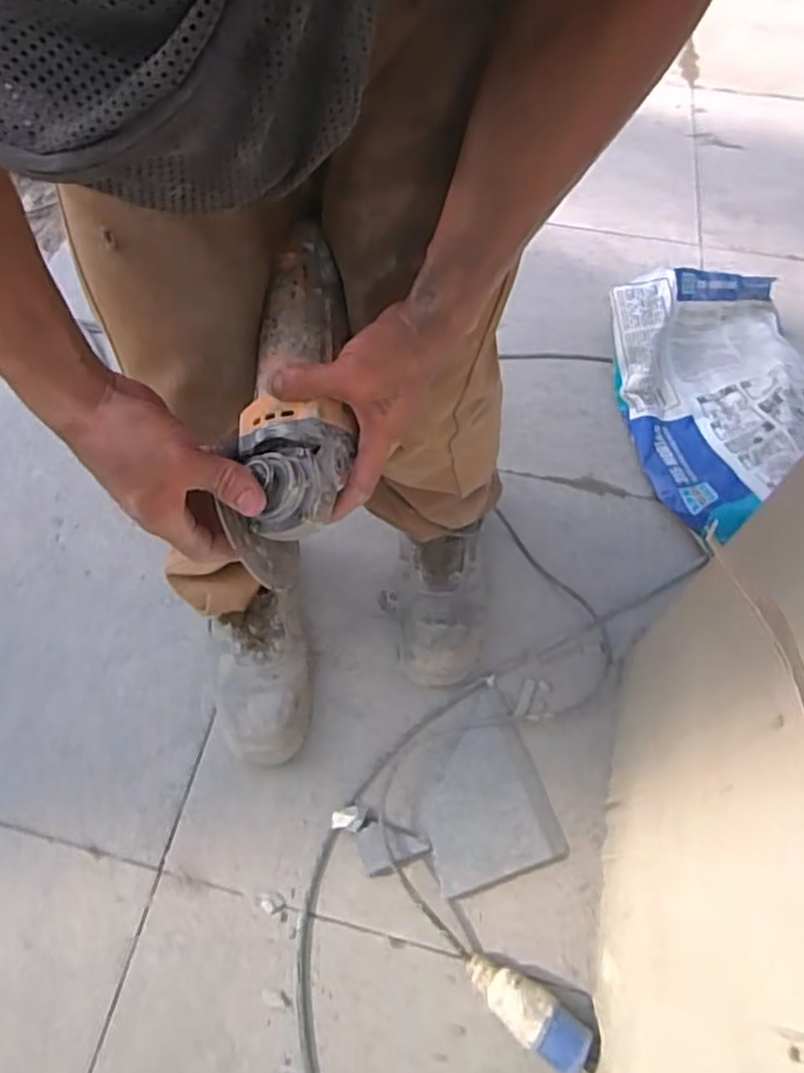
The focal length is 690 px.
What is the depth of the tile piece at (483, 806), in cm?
76.9
